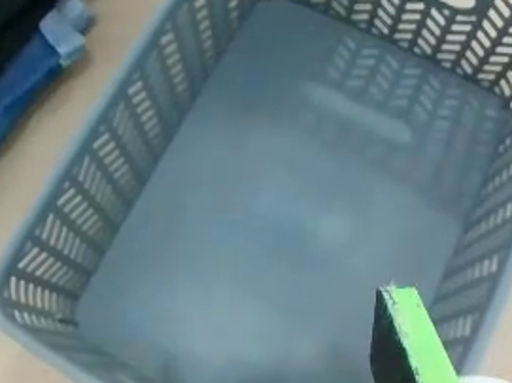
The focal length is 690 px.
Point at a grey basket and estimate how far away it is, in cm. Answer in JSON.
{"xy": [133, 282], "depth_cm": 43.1}
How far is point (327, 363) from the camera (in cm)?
40.7
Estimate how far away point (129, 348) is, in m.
0.417
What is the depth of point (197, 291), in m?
0.428
